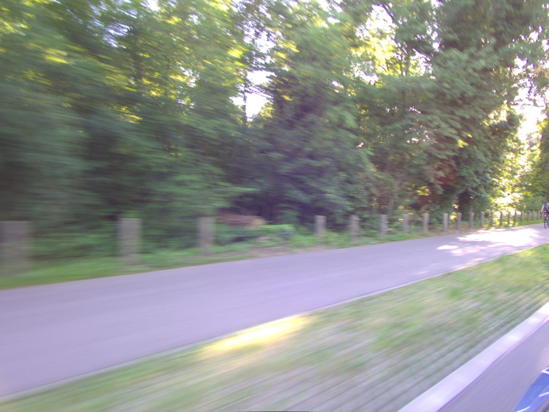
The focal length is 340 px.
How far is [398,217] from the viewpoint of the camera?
47.2ft

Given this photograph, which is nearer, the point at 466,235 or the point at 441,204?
the point at 466,235

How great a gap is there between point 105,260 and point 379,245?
7488 mm

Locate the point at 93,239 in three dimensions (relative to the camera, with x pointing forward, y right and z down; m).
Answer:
(8.05, -4.23, 0.75)

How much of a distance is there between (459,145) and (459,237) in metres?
4.49

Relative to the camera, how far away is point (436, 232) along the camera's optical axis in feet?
46.8

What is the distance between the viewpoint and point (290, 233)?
372 inches

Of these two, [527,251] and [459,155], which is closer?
[527,251]

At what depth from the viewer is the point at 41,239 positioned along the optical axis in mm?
6743

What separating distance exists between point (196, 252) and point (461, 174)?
1463 centimetres

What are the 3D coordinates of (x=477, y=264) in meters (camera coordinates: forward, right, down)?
(7.76, 4.67, 1.30)

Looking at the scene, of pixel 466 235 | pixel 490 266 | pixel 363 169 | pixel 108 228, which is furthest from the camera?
pixel 466 235

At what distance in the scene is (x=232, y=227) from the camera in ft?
34.1

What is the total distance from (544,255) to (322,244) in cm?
592

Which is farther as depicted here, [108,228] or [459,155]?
[459,155]

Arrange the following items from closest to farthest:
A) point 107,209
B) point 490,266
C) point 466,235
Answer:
point 490,266 < point 107,209 < point 466,235

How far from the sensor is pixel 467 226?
17221 millimetres

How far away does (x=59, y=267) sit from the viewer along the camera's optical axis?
5.99m

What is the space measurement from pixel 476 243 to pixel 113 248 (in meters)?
11.1

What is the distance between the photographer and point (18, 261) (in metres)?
5.48

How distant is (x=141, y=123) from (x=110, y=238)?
11.8ft

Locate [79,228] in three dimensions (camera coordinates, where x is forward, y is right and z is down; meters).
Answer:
(8.85, -5.02, 0.57)

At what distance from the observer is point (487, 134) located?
17.3m
